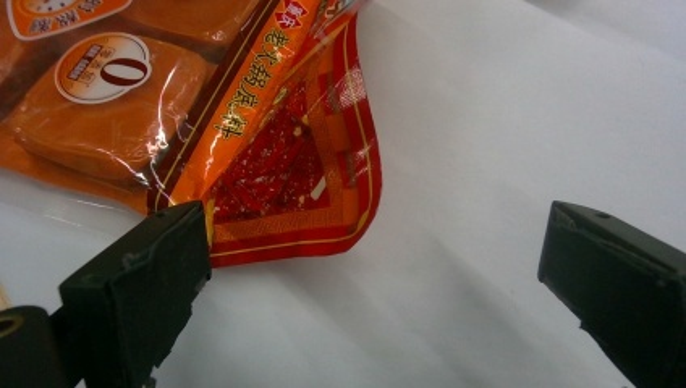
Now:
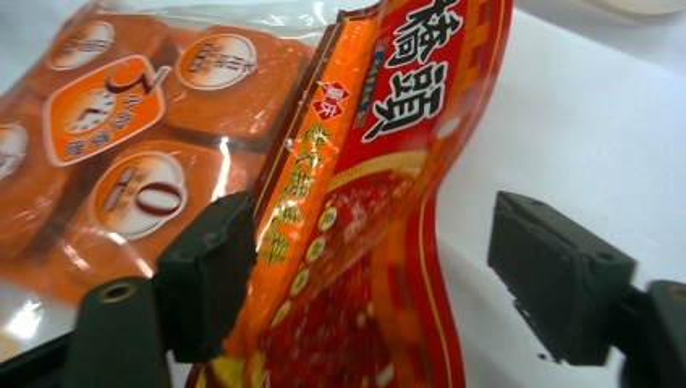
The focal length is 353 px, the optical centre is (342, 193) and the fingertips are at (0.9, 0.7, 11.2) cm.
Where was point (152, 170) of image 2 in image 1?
[119, 48]
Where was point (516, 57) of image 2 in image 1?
[452, 7]
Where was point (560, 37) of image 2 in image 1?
out of view
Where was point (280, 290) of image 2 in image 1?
[235, 154]
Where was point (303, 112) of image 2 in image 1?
[264, 19]
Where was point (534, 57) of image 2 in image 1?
[470, 7]
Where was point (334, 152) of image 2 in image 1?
[291, 54]
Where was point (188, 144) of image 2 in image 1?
[153, 37]
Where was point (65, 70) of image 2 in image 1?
out of view
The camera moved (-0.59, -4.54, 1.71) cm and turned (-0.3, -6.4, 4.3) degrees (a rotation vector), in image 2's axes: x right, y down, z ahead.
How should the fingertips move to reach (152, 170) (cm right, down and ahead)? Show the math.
In image 1: (119, 48)
Lens distortion: small
Corrected for the turn = (119, 48) rotated by (0.3, 6.4, -4.3) degrees = (161, 70)
Parallax in y = 70 - 170 = -100 px
Pixels from centre = 70 - 193 = -123 px
Depth = (focal length * move down - pixels from centre * move ahead) / parallax = (353 * (-4.54) - (-123) * 1.71) / (-100) = (-1602.62 - (-210.33)) / (-100) = -1392.29 / (-100) = 13.9 cm
Right of the camera = (x - centre x) * depth / focal length = (152 - 342) * 13.9 / 353 = -7.5 cm
Down from the camera = (y - centre y) * depth / focal length = (170 - 193) * 13.9 / 353 = -0.9 cm
Offset = (right, down, depth) - fingertips = (-7.5, -0.9, 13.9) - (0.9, 0.7, 11.2) = (-8.4, -1.6, 2.7) cm
Would closing now pinch that exact spot? no
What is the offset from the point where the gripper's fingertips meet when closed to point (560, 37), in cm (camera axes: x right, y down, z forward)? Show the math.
In image 1: out of view, so can't triangulate
Estimated depth ≈ 17.0 cm
Right of the camera = (x - centre x) * depth / focal length = (560 - 342) * 17.0 / 353 = 10.5 cm
Down from the camera = (y - centre y) * depth / focal length = (37 - 193) * 17.0 / 353 = -7.5 cm
Offset = (right, down, depth) - fingertips = (10.5, -7.5, 17.0) - (0.9, 0.7, 11.2) = (9.6, -8.2, 5.8) cm
Would closing now pinch that exact spot? no
